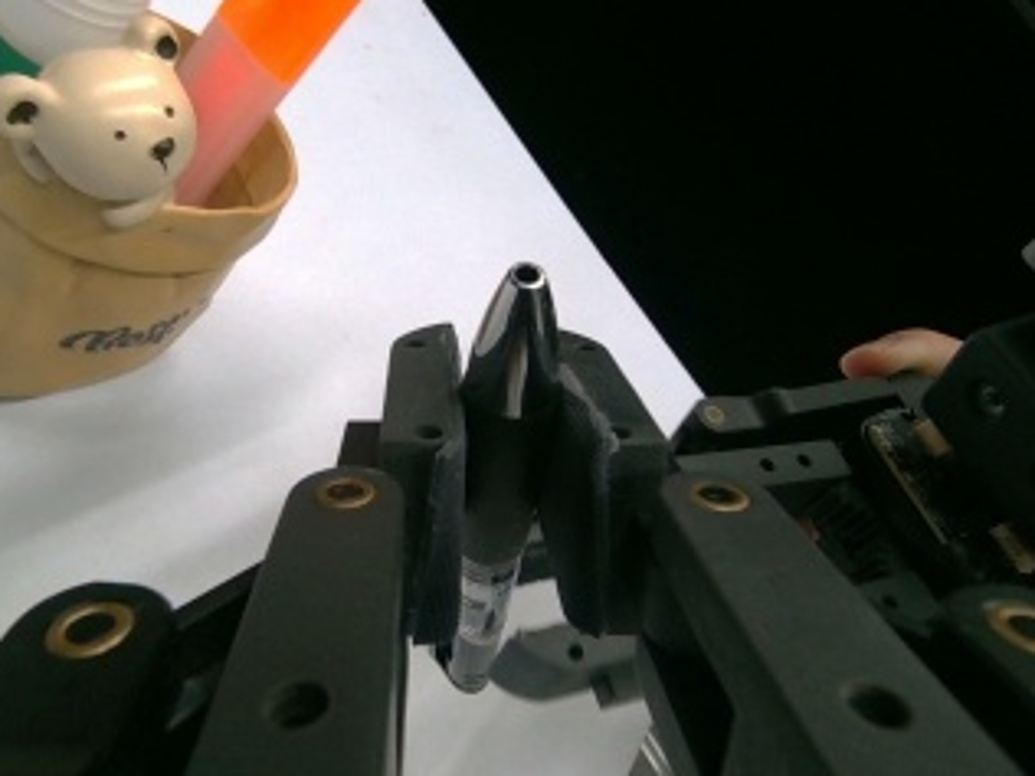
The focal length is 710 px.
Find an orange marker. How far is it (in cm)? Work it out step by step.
Location: (257, 73)
Edges: (202, 39), (279, 99)
Size in pixels = sqrt((279 - 202)**2 + (99 - 39)**2) = 98 px
True size ~ 2.3 cm
Distance = focal length * true size / size in pixels = 710 * 2.3 / 98 = 16.7 cm
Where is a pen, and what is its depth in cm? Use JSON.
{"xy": [512, 342], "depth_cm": 9.0}
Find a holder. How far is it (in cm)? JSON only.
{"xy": [31, 299], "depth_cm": 15.2}
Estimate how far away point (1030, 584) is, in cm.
15.0
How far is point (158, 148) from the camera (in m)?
0.125
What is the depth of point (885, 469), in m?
0.161
